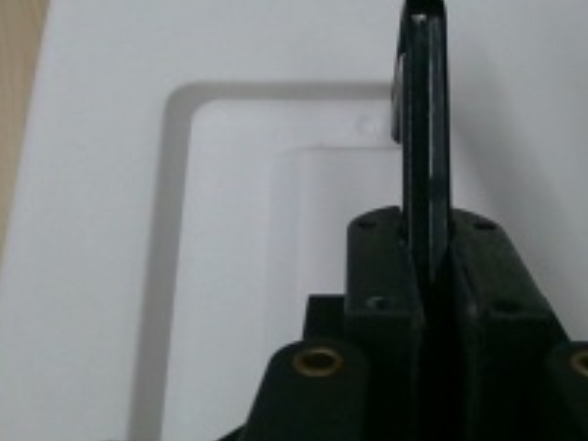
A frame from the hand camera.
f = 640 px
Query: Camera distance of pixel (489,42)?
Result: About 14.5 cm.
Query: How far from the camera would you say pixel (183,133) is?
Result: About 15.9 cm.
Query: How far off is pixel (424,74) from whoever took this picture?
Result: About 9.1 cm.
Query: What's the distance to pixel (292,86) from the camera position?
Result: About 15.0 cm.
